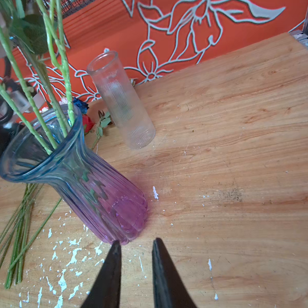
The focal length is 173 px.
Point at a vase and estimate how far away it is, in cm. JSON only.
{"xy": [99, 192], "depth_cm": 22.7}
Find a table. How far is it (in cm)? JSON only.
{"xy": [270, 160], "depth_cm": 29.3}
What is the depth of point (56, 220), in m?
0.40
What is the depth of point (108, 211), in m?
0.24
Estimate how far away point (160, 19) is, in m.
0.51
